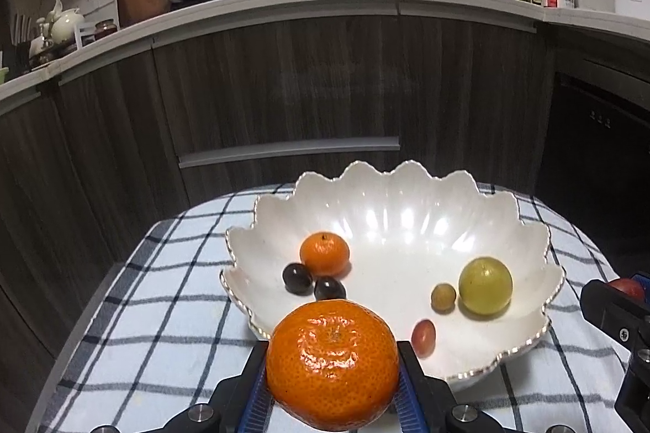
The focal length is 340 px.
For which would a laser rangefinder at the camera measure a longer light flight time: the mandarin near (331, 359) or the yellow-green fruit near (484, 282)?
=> the yellow-green fruit
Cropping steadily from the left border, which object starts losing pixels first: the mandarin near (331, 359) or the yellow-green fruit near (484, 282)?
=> the mandarin
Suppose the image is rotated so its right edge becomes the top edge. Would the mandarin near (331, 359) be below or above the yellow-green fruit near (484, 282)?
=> below
